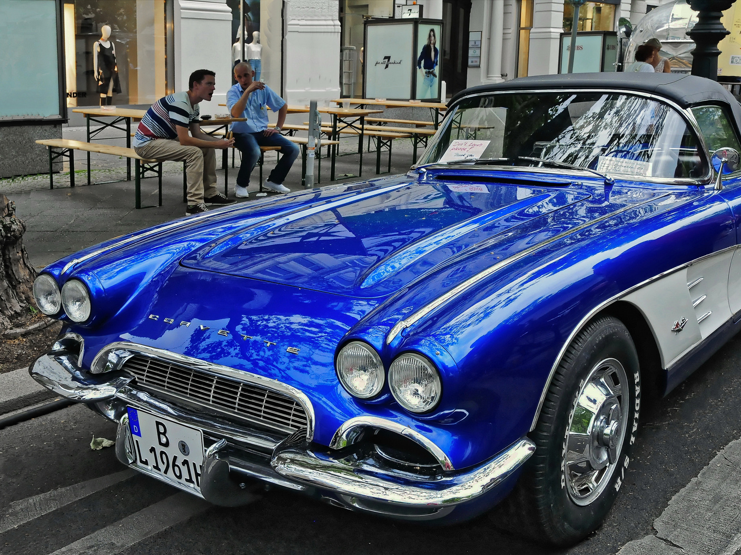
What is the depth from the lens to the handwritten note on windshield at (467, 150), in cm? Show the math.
Edge pixels: (438, 161), (490, 140)
True size across the line of sight ≈ 27.9 cm
Apparent size = √((490 - 438)² + (161 - 140)²) = 56 px
Focal length ≈ 810 px
Distance = focal length × true size / apparent size = 810 × 27.9 / 56 = 403.6 cm
